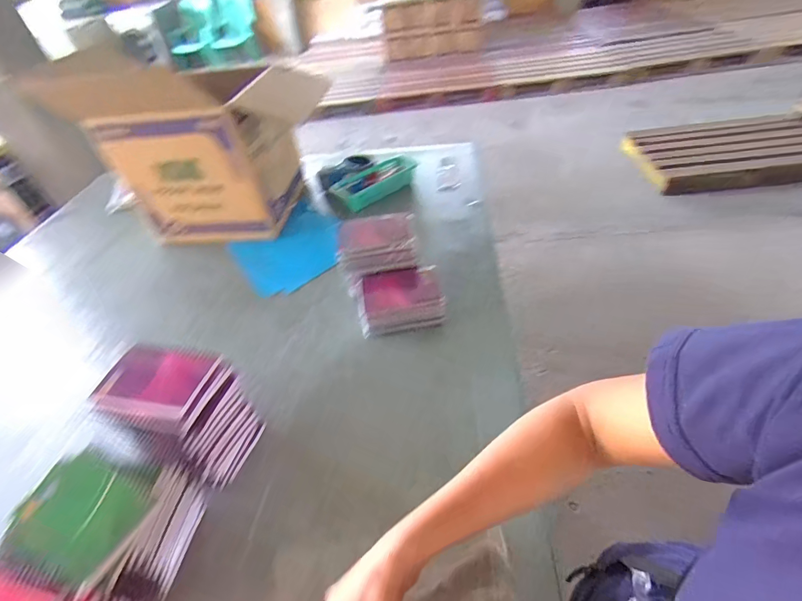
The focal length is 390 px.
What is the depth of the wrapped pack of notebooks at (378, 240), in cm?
69.9
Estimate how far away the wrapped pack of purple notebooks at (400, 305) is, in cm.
65.8
